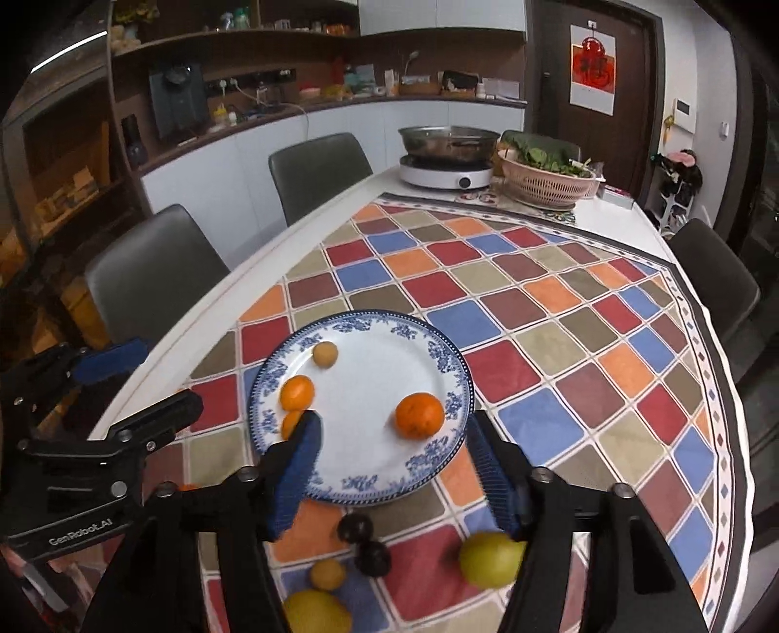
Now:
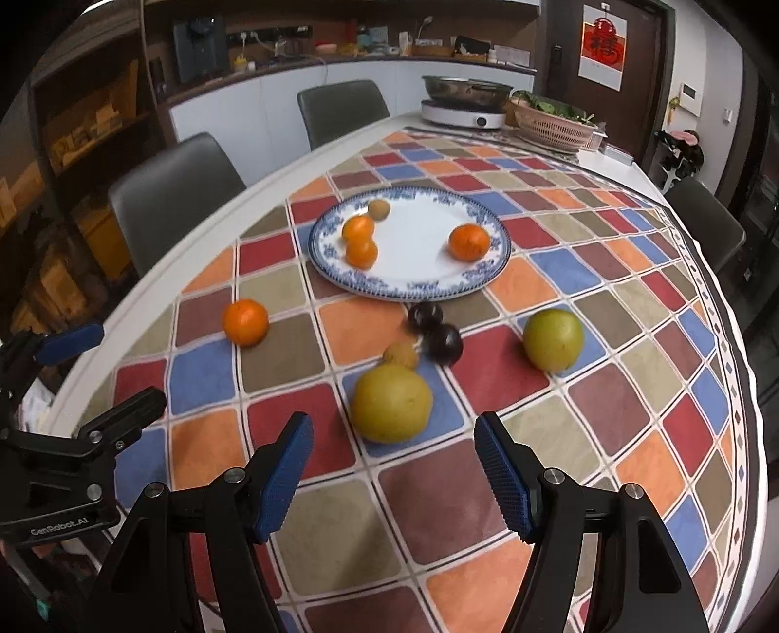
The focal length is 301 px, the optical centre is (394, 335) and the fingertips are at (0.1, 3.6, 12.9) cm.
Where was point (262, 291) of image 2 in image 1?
[209, 459]
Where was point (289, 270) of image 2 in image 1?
[233, 435]
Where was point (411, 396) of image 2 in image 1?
[325, 631]
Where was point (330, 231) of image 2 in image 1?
[272, 388]
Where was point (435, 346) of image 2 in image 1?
[361, 566]
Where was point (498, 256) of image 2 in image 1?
[454, 430]
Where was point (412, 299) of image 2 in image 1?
[345, 503]
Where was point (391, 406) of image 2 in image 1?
[307, 631]
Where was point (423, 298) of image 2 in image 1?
[357, 502]
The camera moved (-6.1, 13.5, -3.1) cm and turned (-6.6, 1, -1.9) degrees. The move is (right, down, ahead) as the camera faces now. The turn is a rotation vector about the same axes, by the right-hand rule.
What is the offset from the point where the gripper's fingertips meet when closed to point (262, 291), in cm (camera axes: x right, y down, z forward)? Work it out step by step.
Same point in image 1: (209, 459)
Lens distortion: too large to triangulate
Depth: about 28.1 cm
Right of the camera: about -13.4 cm
Down from the camera: about -4.4 cm
Offset = (right, down, depth) - fingertips = (-13.4, -4.4, 28.1) - (0.1, 3.6, 12.9) = (-13.5, -8.0, 15.2) cm
Is that point where the fingertips would close? no
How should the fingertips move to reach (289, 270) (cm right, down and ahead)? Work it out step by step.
Same point in image 1: (233, 435)
Lens distortion: too large to triangulate
Depth: about 29.8 cm
Right of the camera: about -11.0 cm
Down from the camera: about -6.8 cm
Offset = (right, down, depth) - fingertips = (-11.0, -6.8, 29.8) - (0.1, 3.6, 12.9) = (-11.1, -10.4, 16.9) cm
Is that point where the fingertips would close? no
